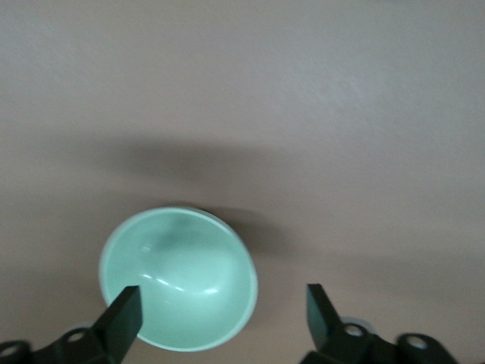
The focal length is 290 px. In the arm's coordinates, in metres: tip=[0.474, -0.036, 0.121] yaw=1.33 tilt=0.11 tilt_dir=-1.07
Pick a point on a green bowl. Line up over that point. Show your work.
Green bowl: pixel (179, 288)
Spot straight below the gripper: (242, 219)
Error right in the image ≈ -0.065 m
Error up in the image ≈ -0.071 m
Image right, in the arm's axes = (cos(yaw), sin(yaw)) = (cos(1.33), sin(1.33)) = (0.238, 0.971)
Image up, in the arm's axes = (-sin(yaw), cos(yaw)) = (-0.971, 0.238)
Move = error right · image right + error up · image up = -0.065 · (0.238, 0.971) + (-0.071) · (-0.971, 0.238) = (0.053, -0.080) m
Target = tip + move = (0.474, -0.036) + (0.053, -0.080) = (0.527, -0.116) m
Length of the move = √(0.053² + (-0.080)²) = 0.096 m
Already lined up (within 0.02 m)? 0.096 ≥ 0.02, so no
